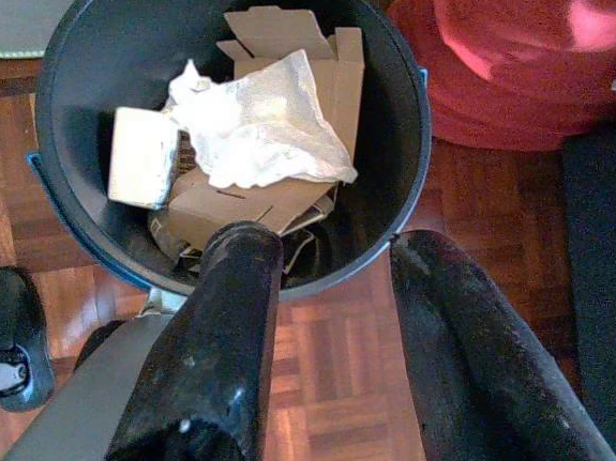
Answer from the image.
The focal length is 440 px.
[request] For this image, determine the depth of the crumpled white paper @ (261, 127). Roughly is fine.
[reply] 18 inches
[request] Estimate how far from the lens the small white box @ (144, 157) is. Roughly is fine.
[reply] 16 inches
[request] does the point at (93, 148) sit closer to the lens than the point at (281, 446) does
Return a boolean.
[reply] true
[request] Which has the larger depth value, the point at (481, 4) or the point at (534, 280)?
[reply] the point at (534, 280)
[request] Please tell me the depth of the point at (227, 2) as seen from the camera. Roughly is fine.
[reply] 17 inches
